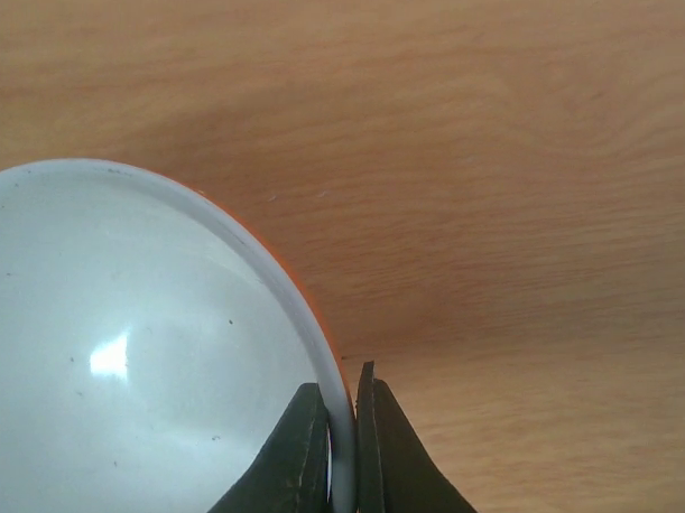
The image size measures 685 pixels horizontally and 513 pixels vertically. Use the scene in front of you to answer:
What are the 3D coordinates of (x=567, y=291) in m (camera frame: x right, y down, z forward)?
(0.090, 0.014, 0.175)

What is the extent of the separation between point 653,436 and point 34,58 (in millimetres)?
283

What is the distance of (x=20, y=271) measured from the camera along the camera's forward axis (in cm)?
11.8

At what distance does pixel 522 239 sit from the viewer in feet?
0.57

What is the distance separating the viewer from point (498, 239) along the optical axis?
0.571 ft

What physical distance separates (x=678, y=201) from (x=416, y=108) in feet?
0.38

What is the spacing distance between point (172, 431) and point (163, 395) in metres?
0.01

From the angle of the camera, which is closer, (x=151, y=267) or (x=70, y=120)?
(x=151, y=267)

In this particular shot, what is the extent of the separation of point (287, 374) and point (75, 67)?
5.63 inches

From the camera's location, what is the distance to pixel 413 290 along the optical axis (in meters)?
0.17

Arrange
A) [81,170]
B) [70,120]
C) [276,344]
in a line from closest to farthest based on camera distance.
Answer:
[81,170] → [276,344] → [70,120]

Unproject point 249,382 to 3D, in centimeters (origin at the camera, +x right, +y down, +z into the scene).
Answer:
(-2.8, 3.7, 13.1)

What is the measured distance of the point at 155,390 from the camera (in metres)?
0.14

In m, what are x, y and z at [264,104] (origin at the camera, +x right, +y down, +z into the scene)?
(-0.030, -0.059, 0.170)

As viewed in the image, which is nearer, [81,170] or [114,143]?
[81,170]

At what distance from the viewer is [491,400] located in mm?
172

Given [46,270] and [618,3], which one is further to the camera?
[618,3]

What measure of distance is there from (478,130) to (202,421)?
0.14 meters

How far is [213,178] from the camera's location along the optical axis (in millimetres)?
168

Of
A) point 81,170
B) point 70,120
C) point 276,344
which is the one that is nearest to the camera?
point 81,170

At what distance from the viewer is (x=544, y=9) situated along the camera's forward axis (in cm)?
17.9

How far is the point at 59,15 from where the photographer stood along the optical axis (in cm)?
16.6

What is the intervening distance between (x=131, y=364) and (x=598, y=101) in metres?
0.20
